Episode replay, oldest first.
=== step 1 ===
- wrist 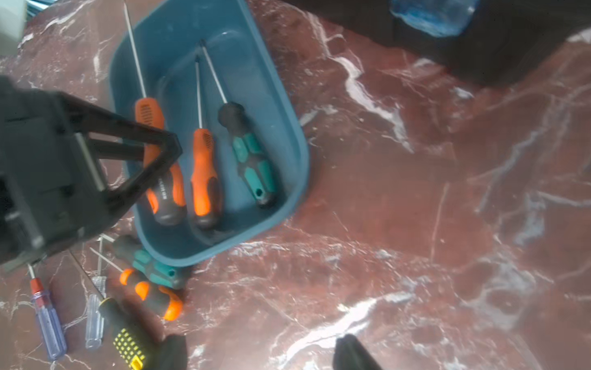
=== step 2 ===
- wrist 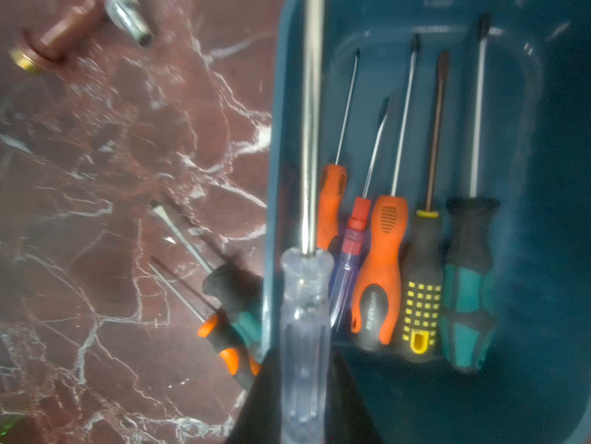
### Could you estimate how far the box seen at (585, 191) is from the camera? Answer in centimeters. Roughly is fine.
12 centimeters

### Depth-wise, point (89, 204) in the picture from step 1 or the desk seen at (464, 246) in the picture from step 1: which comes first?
point (89, 204) in the picture from step 1

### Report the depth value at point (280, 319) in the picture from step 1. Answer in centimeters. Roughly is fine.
25 centimeters

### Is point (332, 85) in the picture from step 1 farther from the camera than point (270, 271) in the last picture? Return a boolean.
true

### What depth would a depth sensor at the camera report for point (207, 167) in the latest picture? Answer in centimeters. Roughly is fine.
21 centimeters

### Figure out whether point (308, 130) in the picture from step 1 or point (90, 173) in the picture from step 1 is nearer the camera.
point (90, 173) in the picture from step 1

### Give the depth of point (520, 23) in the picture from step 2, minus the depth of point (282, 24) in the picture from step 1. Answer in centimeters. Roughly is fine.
-17 centimeters

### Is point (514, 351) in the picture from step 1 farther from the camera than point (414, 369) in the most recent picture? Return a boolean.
true

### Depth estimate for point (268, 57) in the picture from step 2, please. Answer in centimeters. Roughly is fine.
19 centimeters

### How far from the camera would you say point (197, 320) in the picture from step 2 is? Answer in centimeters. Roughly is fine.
23 centimeters

